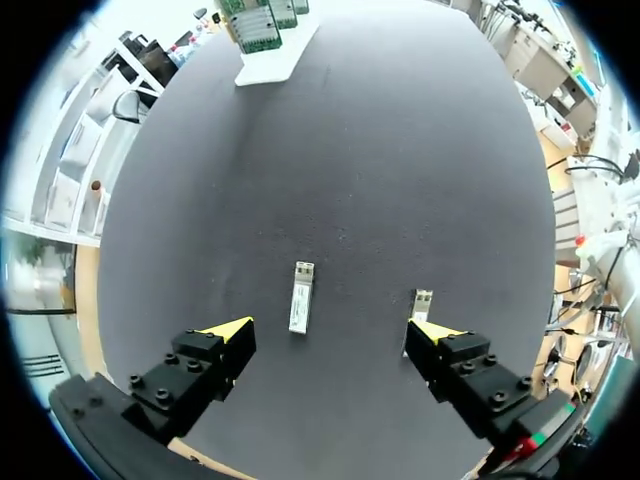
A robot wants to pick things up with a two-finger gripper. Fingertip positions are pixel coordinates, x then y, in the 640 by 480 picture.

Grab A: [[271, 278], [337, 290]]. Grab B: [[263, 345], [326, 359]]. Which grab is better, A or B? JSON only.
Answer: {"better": "A", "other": "misses"}

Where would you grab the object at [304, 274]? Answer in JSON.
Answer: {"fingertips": [[280, 294], [325, 300]]}

